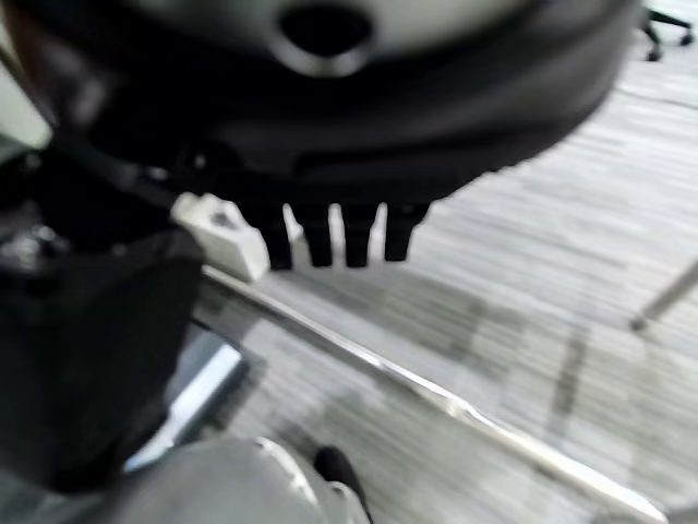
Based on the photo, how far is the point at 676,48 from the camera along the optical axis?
125.4 cm

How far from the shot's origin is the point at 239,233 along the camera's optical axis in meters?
0.763

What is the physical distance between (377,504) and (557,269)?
60.0 centimetres

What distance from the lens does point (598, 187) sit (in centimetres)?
87.6

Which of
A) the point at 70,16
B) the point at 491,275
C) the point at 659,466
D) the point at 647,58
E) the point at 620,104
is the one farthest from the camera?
the point at 647,58

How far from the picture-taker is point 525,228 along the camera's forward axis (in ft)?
2.690

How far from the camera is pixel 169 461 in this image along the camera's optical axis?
0.387ft

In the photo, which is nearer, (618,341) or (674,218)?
(618,341)

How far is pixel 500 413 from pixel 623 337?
289mm

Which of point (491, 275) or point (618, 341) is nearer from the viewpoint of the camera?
point (618, 341)

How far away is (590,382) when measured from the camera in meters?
0.589

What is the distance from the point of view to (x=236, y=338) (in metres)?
0.707

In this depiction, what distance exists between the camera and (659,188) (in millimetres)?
844

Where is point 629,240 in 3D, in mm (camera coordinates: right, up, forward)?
(633, 72, 763)

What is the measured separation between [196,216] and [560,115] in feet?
2.677

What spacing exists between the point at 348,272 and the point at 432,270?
0.200 metres

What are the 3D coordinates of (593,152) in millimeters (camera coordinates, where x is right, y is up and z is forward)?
(692, 344, 958)

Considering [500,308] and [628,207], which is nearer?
[500,308]

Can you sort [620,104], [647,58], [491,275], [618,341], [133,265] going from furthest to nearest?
[647,58] > [620,104] > [491,275] > [618,341] > [133,265]

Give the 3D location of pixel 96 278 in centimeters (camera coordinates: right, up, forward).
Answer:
(-4.9, -0.1, 6.4)

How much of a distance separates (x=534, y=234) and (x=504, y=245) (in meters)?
0.082

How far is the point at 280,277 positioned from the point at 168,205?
2.504ft

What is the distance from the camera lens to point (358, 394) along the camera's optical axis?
0.608m
